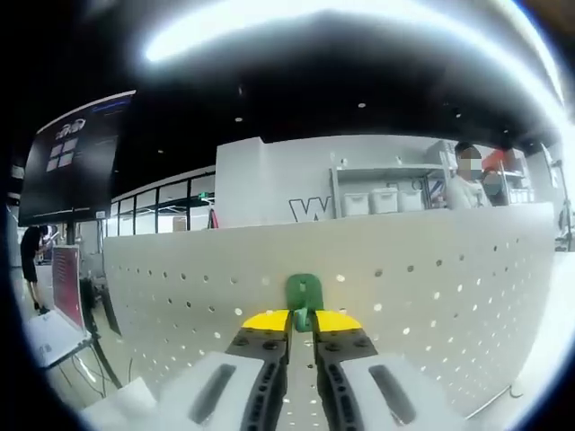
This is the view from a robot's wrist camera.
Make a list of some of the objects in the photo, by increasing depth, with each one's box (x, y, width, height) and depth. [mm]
white storage bin: [398, 190, 26, 22], 1901 mm
white storage bin: [369, 188, 29, 26], 1940 mm
white storage bin: [343, 193, 26, 23], 1998 mm
gray metal shelf: [330, 163, 115, 55], 2081 mm

